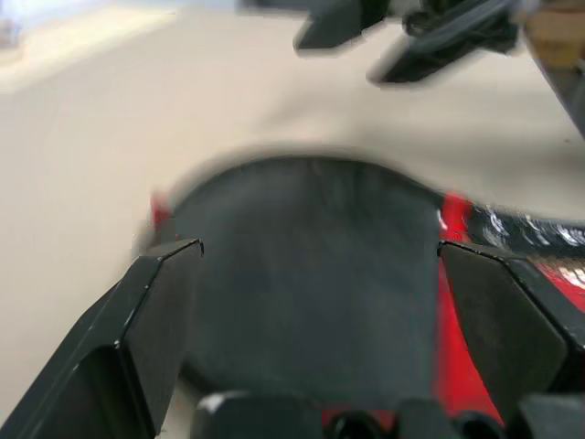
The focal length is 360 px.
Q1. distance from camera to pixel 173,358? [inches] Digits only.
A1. 3.0

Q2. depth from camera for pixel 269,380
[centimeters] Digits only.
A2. 15.3

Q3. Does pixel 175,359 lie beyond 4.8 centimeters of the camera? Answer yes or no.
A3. Yes.

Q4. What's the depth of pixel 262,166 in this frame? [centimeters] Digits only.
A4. 26.1

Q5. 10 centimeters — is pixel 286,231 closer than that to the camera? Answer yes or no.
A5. No.

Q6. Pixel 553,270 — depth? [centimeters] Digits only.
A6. 19.1

